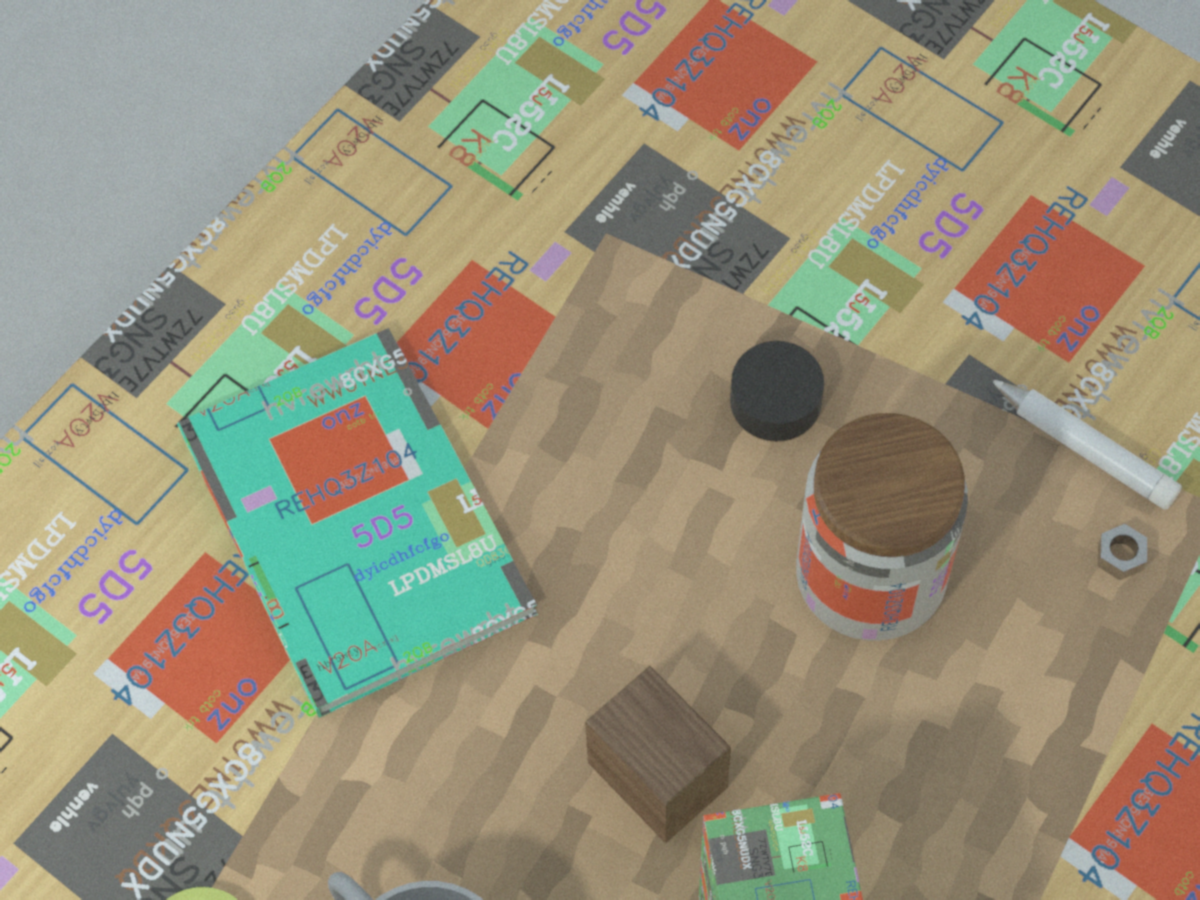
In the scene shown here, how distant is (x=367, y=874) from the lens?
1398 mm

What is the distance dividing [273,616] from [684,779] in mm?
262

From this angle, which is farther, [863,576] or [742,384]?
[742,384]

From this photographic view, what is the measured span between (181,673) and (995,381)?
50.1 centimetres

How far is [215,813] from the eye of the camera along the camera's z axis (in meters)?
1.42

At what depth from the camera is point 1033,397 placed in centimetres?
149.6

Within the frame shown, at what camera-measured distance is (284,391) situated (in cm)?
150.9

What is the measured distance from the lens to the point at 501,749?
1.43m

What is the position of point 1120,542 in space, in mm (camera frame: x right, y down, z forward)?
(298, 53, 1472)

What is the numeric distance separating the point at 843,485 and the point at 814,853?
0.714 feet

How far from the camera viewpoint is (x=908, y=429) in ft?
4.47

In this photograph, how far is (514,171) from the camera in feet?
5.22

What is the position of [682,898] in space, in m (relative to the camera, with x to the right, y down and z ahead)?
(0.045, 0.242, 1.389)

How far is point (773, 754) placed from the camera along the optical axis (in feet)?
4.67

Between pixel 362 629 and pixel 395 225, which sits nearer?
pixel 362 629

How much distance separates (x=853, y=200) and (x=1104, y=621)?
0.31 m

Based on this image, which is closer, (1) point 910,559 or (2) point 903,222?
(1) point 910,559
